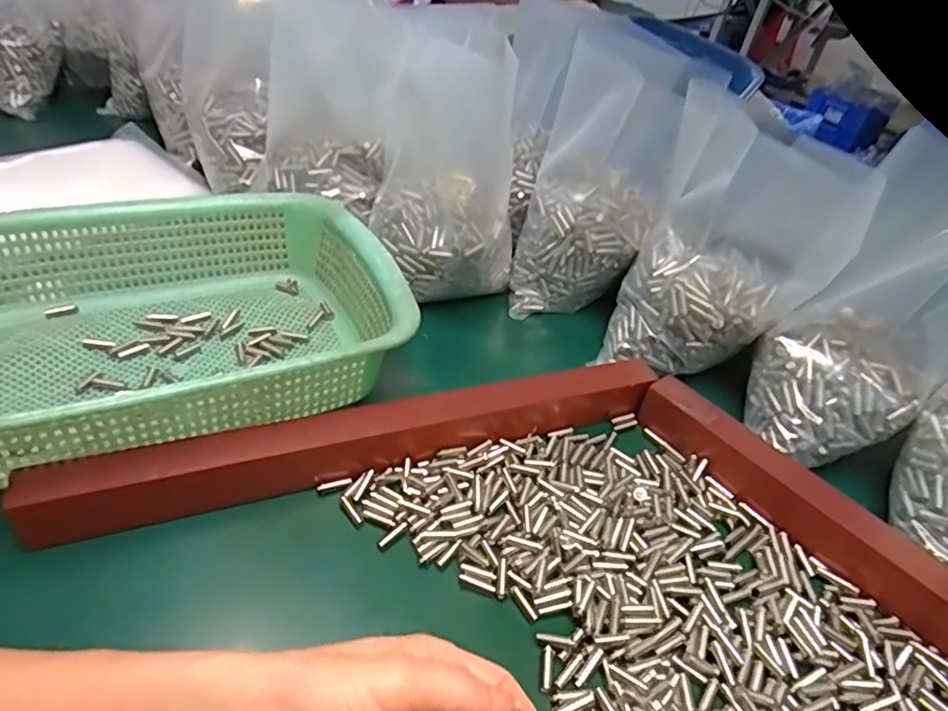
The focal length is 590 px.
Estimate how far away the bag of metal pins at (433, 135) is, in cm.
50.1
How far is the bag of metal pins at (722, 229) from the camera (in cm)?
45.3
